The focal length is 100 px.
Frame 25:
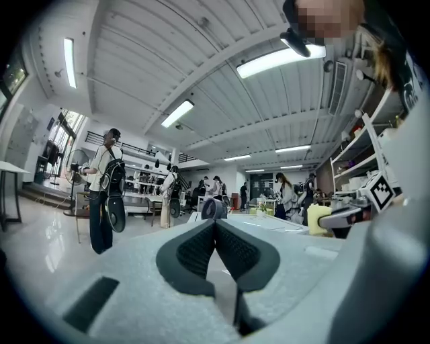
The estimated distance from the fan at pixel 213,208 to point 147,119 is 3.33 meters.
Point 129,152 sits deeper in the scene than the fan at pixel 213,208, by 1.92 meters.
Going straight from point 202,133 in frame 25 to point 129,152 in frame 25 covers 2.38 meters.
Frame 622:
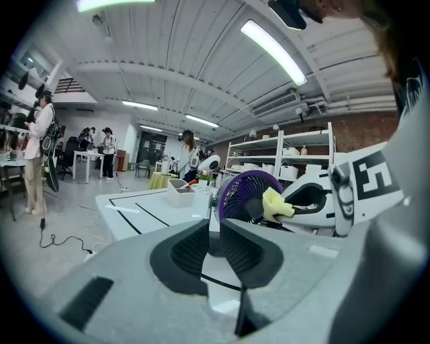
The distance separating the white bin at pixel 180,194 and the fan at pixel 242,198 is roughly 0.26 meters.
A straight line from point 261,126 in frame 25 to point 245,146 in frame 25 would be 1.55 meters long.
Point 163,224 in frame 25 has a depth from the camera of 2.12 meters.
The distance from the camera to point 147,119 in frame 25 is 2.56 meters.
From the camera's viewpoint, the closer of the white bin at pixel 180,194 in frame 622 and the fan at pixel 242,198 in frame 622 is the fan.
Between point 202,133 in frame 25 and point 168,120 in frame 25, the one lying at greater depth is point 202,133 in frame 25.
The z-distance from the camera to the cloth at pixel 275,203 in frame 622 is 0.14 meters.
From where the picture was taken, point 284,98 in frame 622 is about 1.65 meters away.
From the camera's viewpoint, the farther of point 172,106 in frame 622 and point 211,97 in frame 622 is point 172,106 in frame 622.
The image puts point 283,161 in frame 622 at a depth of 1.83 meters.
